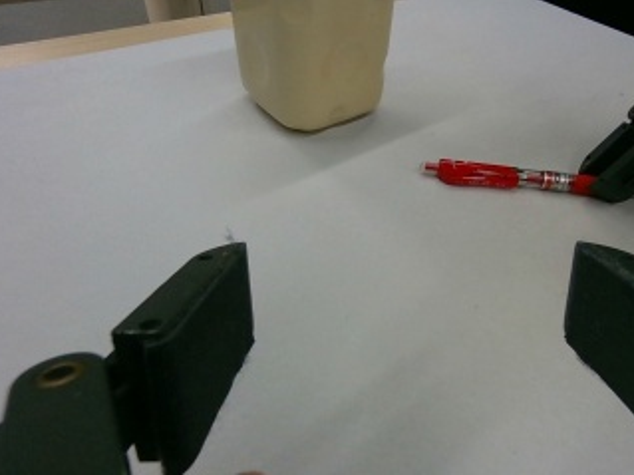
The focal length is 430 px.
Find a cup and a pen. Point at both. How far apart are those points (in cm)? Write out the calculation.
Cup: pixel (315, 58), depth ≈ 25.1 cm
Pen: pixel (505, 175), depth ≈ 26.9 cm
Gap in the image plane ≈ 13.4 cm
Depth gap = 26.9 − 25.1 = 1.8 cm
Total distance = √(gap in the image plane² + depth gap²) = √(13.4² + 1.8²) = 13.5 cm
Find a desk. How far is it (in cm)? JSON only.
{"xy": [104, 177], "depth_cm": 24.5}
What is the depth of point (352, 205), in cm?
24.9
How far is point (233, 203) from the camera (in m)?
0.240
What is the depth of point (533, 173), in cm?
27.1
